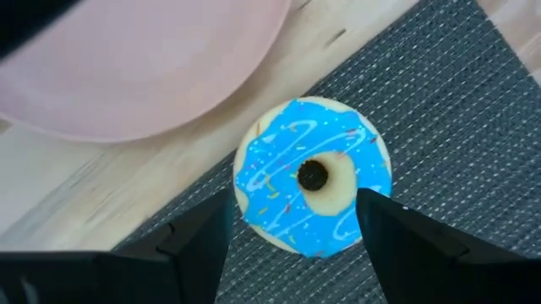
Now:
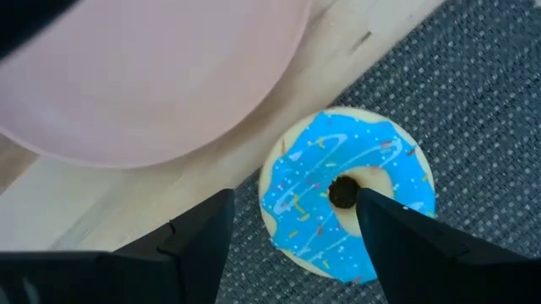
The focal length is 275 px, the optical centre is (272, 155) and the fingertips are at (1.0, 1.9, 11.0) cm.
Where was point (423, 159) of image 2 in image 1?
[383, 147]
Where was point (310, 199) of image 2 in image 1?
[280, 179]
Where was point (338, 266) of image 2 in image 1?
[303, 241]
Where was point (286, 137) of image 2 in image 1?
[262, 120]
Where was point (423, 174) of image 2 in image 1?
[382, 161]
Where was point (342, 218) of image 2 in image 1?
[309, 198]
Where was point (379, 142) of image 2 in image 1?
[345, 129]
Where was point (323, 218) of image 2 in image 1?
[291, 197]
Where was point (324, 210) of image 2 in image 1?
[293, 190]
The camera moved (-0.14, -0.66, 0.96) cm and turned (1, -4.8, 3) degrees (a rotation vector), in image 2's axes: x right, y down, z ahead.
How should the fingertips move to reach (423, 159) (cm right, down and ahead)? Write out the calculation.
Match in image 1: (383, 147)
Lens distortion: small
Corrected for the turn = (383, 147) rotated by (-1, 4.8, -3) degrees = (410, 145)
Parallax in y = 145 − 159 = -14 px
Pixels from centre = 145 − 155 = -10 px
Depth = (focal length × move down − pixels from centre × move ahead) / parallax = (275 × (-0.66) − (-10) × 0.96) / (-14) = (-181.5 − (-9.6)) / (-14) = -171.9 / (-14) = 12.3 cm
Right of the camera = (x − centre x) × depth / focal length = (423 − 272) × 12.3 / 275 = 6.8 cm
Down from the camera = (y − centre y) × depth / focal length = (159 − 155) × 12.3 / 275 = 0.2 cm
From the fingertips = (right, down, depth) − fingertips = (6.8, 0.2, 12.3) − (1.0, 1.9, 11.0) = (5.8, -1.7, 1.3) cm
Would the fingertips close on that exact spot? no
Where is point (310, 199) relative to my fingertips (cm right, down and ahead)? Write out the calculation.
Match in image 1: (280, 179)
Lens distortion: small
Corrected for the turn = (280, 179) rotated by (-1, 4.8, -3) degrees = (305, 183)
Parallax in y = 183 − 199 = -16 px
Pixels from centre = 183 − 155 = 28 px
Depth = (focal length × move down − pixels from centre × move ahead) / parallax = (275 × (-0.66) − 28 × 0.96) / (-16) = (-181.5 − 26.88) / (-16) = -208.38 / (-16) = 13.0 cm
Right of the camera = (x − centre x) × depth / focal length = (310 − 272) × 13.0 / 275 = 1.8 cm
Down from the camera = (y − centre y) × depth / focal length = (199 − 155) × 13.0 / 275 = 2.1 cm
From the fingertips = (right, down, depth) − fingertips = (1.8, 2.1, 13.0) − (1.0, 1.9, 11.0) = (0.8, 0.2, 2.0) cm
Would the fingertips close on that exact spot? no
